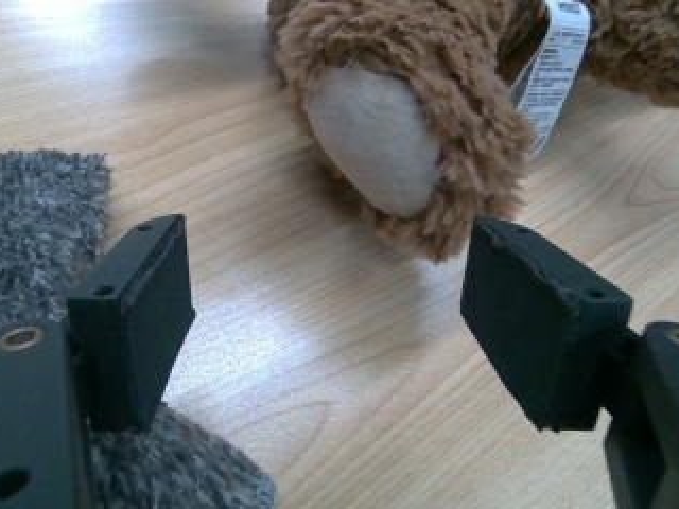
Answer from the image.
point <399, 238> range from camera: 0.161 m.
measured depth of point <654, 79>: 0.202 m.
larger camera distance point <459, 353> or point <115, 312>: Point <459, 353>.
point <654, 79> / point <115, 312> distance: 0.228 m.
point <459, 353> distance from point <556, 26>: 0.119 m.
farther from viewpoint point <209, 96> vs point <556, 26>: Point <209, 96>.
